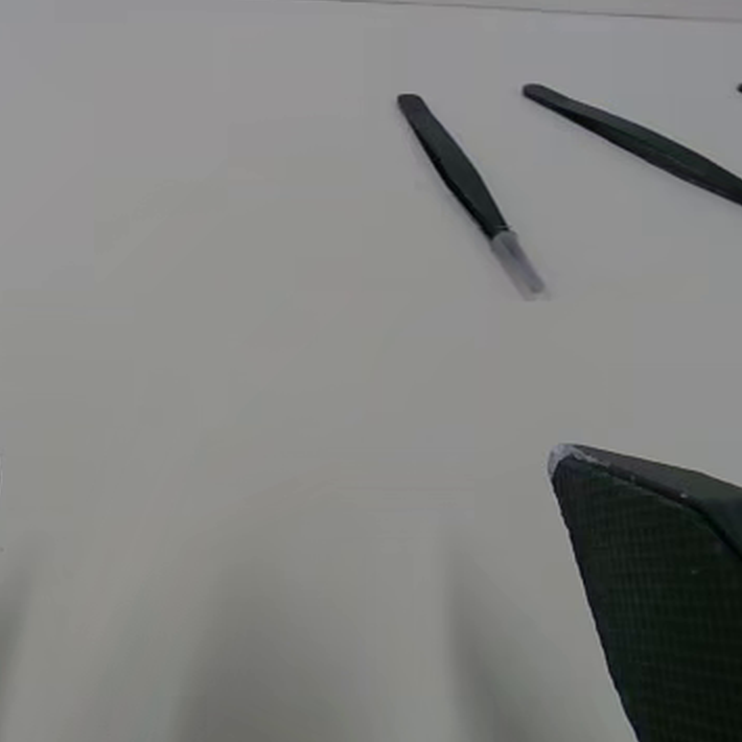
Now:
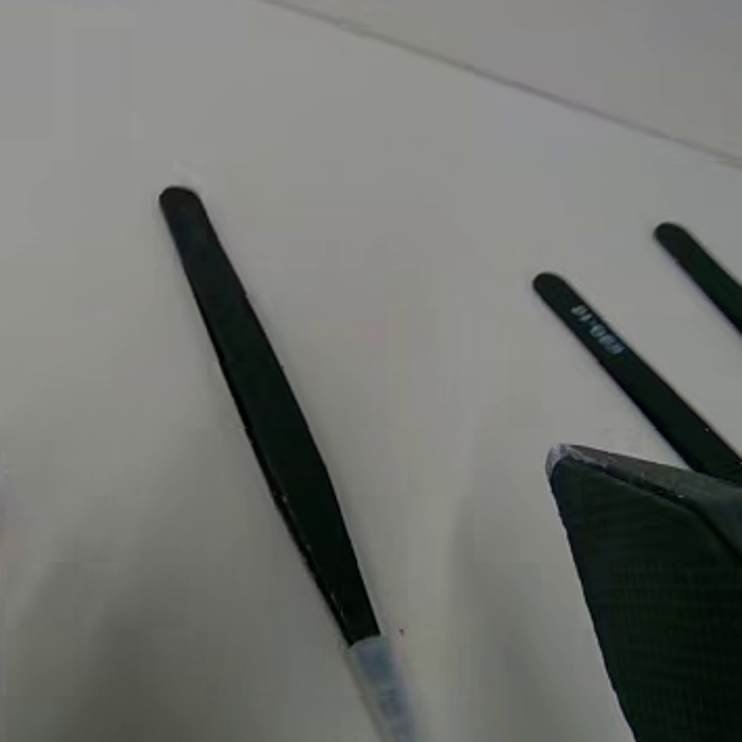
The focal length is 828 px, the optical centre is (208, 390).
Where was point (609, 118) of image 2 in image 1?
[723, 20]
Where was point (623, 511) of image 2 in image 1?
on the gripper
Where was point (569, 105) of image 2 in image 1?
[696, 19]
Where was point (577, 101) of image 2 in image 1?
[700, 16]
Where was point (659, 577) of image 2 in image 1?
on the gripper
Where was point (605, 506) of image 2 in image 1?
on the gripper
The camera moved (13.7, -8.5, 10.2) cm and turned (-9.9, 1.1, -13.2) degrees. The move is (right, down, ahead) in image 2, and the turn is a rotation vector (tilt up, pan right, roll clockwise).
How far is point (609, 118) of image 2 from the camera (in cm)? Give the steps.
Same point in image 1: (723, 20)
Lens distortion: too large to triangulate
Depth by eye ≈ 20.6 cm
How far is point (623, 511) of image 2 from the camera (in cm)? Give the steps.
Same point in image 1: it moves with the camera, so can't triangulate
Depth by eye ≈ 8.4 cm
